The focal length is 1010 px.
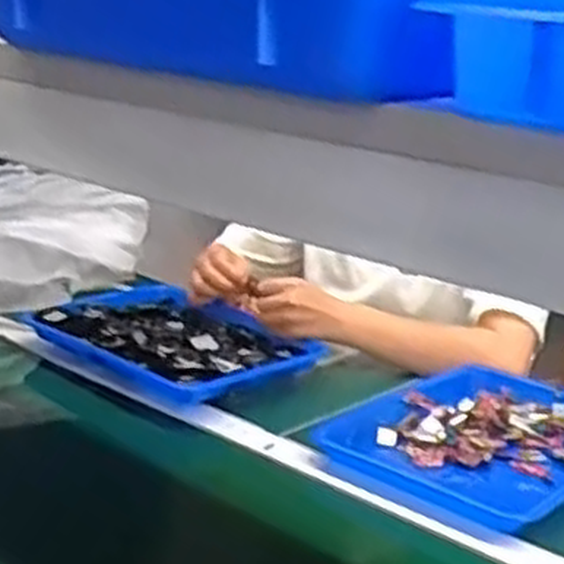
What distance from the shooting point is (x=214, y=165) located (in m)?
0.68

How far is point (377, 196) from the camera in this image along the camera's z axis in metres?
0.74

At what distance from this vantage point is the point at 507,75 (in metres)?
0.31

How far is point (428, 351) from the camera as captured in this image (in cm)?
117.3

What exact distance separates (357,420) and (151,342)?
0.904ft

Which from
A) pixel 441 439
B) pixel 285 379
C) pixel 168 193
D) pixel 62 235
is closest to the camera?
pixel 168 193

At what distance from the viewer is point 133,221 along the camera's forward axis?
4.632 ft

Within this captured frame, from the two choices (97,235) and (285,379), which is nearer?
(285,379)

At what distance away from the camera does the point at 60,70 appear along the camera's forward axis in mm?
498

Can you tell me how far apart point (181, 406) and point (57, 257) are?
0.39m

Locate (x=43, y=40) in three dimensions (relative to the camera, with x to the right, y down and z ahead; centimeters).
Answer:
(-10.5, -10.5, 46.1)

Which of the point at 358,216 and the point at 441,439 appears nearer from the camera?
the point at 358,216

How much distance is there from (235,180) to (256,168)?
0.052 ft

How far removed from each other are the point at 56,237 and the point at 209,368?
420 millimetres

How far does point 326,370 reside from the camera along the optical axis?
1178 millimetres

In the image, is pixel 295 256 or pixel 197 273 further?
pixel 295 256

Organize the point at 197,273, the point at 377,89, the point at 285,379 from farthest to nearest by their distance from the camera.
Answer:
the point at 197,273 → the point at 285,379 → the point at 377,89

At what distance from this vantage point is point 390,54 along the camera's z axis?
1.136ft

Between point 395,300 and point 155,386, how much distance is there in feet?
1.23

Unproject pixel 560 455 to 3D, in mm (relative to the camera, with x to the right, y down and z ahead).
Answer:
(277, 172, 994)

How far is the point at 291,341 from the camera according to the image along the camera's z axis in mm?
1145

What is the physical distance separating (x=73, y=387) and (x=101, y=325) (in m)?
0.10

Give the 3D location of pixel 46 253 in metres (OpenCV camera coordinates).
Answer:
(-0.316, -0.036, 1.363)
